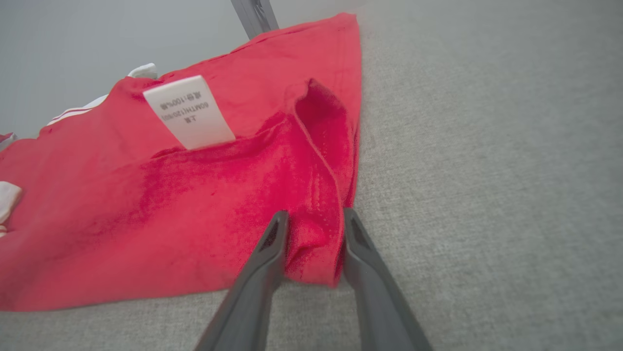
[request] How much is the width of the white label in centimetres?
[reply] 2.6 centimeters
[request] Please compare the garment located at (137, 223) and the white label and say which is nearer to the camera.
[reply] the white label
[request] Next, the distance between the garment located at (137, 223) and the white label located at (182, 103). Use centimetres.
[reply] 7.3 centimeters
